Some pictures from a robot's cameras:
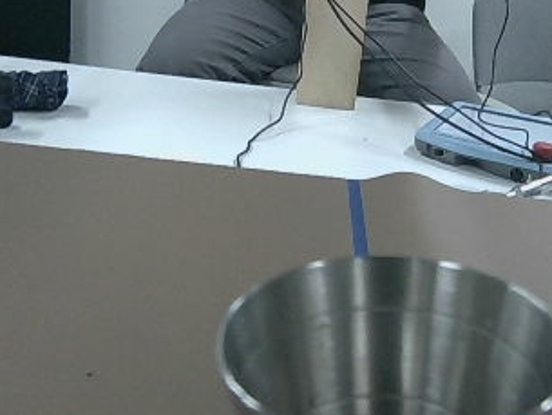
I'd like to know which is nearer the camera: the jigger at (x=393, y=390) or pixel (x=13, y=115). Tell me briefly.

Looks like the jigger at (x=393, y=390).

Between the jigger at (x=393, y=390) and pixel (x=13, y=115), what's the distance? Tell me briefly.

That's roughly 39.0 in.

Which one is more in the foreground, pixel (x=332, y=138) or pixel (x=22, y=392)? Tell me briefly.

The nearer one is pixel (x=22, y=392).

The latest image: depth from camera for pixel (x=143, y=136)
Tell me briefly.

Roughly 43.2 in.

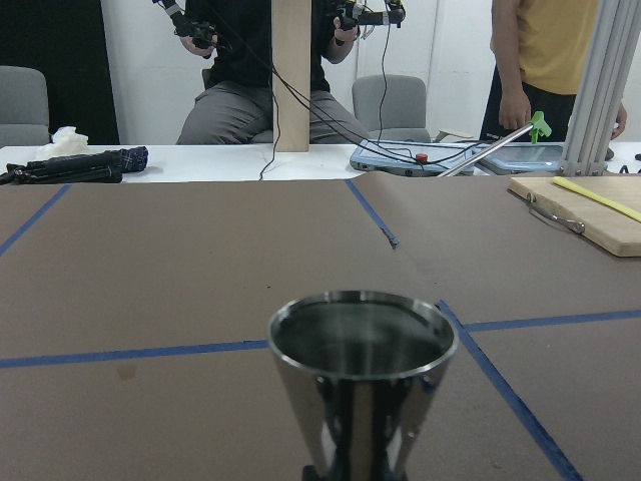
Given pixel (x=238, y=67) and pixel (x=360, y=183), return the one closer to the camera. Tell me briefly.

Pixel (x=360, y=183) is in front.

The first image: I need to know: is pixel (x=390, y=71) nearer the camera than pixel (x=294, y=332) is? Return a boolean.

false

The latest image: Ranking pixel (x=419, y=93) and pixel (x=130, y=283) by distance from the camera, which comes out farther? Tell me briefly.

I think pixel (x=419, y=93).

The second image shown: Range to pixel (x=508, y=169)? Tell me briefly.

Pixel (x=508, y=169) sits about 44.1 in away.

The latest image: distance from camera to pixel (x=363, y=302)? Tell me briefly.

Estimated at 6.0 in.

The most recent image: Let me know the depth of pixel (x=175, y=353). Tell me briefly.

I'd say 13.1 in.

